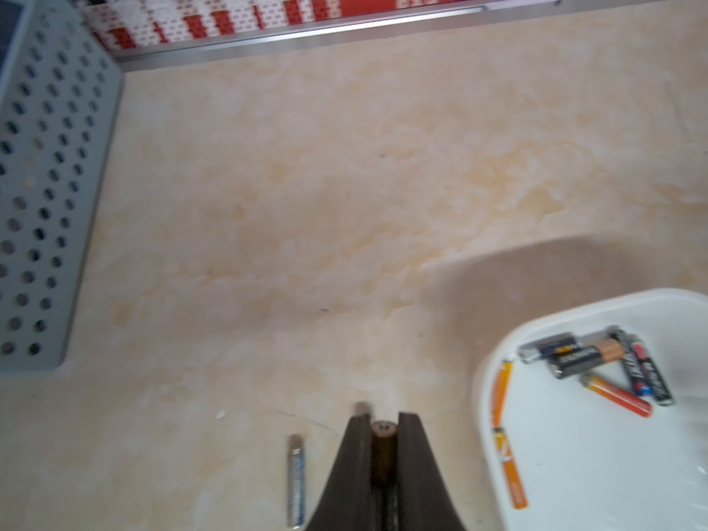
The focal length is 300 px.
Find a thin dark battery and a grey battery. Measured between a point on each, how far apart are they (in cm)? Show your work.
Thin dark battery: pixel (662, 393), depth ≈ 20.5 cm
Grey battery: pixel (556, 345), depth ≈ 21.4 cm
Difference across the image ≈ 7.4 cm
Depth difference = 21.4 - 20.5 = 0.9 cm
Total distance = √(difference across the image² + depth difference²) = √(7.4² + 0.9²) = 7.5 cm
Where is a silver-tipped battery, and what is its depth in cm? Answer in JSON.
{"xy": [296, 511], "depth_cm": 19.4}
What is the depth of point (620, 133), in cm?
27.7
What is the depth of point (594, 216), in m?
0.253
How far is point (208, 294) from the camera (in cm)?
23.8
